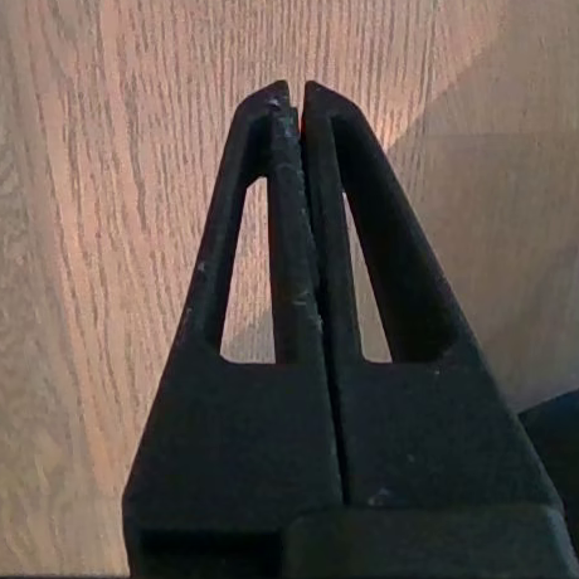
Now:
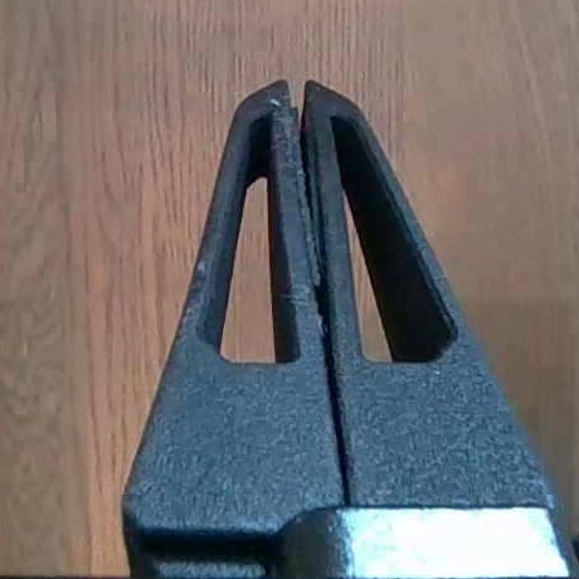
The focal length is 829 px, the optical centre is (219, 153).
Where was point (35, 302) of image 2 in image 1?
out of view
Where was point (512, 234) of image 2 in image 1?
[571, 52]
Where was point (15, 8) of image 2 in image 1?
out of view
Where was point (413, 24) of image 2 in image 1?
out of view
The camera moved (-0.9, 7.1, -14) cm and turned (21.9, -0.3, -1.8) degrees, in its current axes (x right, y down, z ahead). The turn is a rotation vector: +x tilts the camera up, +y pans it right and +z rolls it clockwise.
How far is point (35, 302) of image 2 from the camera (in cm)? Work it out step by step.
In image 1: out of view, so can't triangulate
Depth ≈ 61.3 cm
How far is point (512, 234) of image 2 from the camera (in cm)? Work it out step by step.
In image 1: (571, 52)
Lens distortion: small
With the camera's turn undone = (571, 52) rotated by (-21.9, 0.3, 1.8) degrees = (585, 386)
Disparity in y = 386 - 234 = 152 px
Pixels from centre = 386 - 153 = 233 px
Depth = (focal length * move down - pixels from centre * move ahead) / disparity = (829 * 7.1 - 233 * (-14)) / 152 = (5885.9 - (-3262)) / 152 = 9147.9 / 152 = 60.2 cm
